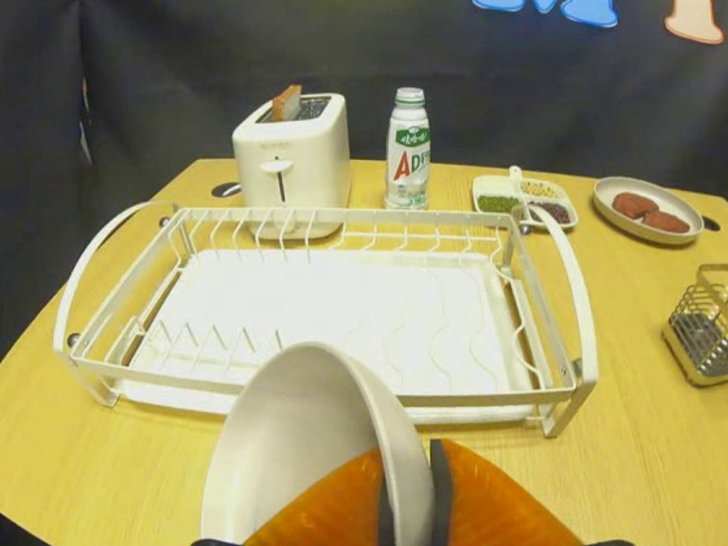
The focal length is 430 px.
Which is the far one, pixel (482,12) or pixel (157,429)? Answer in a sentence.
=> Out of pixel (482,12) and pixel (157,429), the one further from the camera is pixel (482,12).
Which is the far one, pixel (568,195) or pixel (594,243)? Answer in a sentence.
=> Out of pixel (568,195) and pixel (594,243), the one further from the camera is pixel (568,195).
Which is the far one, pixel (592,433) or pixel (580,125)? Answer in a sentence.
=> Out of pixel (592,433) and pixel (580,125), the one further from the camera is pixel (580,125).
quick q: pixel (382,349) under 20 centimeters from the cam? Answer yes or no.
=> no
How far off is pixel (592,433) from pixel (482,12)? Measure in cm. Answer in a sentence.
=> Going straight from pixel (482,12) to pixel (592,433) covers 87.2 centimeters.
